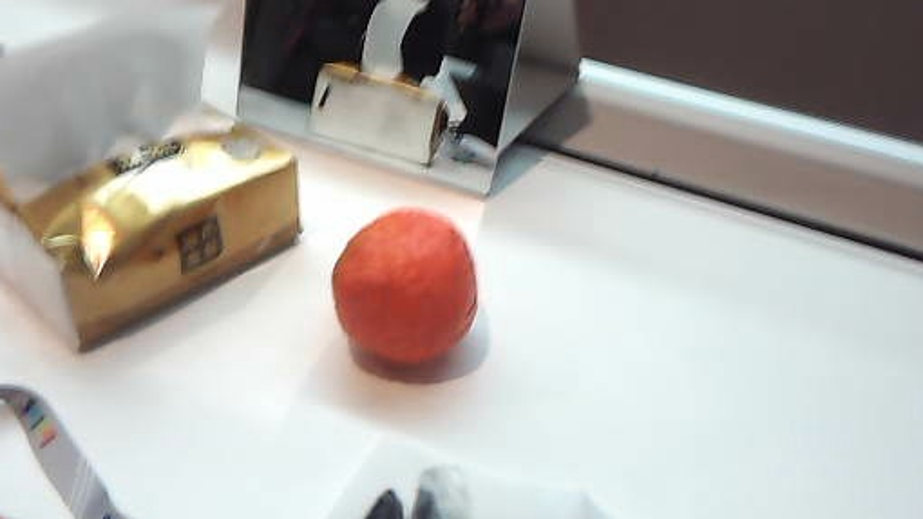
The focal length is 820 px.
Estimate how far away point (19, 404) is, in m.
0.361
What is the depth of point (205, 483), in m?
0.342
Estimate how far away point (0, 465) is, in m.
0.339
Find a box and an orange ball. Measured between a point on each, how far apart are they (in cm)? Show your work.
Box: at (165, 219), depth ≈ 40.2 cm
Orange ball: at (402, 273), depth ≈ 37.2 cm
Difference in the image plane ≈ 12.1 cm
Depth difference = 40.2 − 37.2 = 3.0 cm
Distance = √(difference in the image plane² + depth difference²) = √(12.1² + 3.0²) = 12.5 cm
